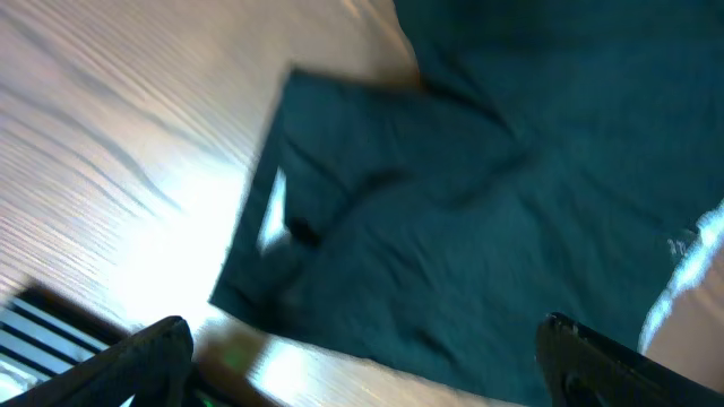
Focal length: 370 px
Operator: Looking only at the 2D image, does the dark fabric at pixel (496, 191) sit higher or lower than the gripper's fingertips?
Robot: Higher.
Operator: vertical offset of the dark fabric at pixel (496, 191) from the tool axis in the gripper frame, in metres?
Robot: Down by 0.083 m.
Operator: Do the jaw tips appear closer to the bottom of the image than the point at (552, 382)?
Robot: No.
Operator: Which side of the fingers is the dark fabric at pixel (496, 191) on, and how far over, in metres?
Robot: Right by 0.135 m.
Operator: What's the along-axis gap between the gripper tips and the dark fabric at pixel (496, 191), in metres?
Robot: Roughly 0.277 m.
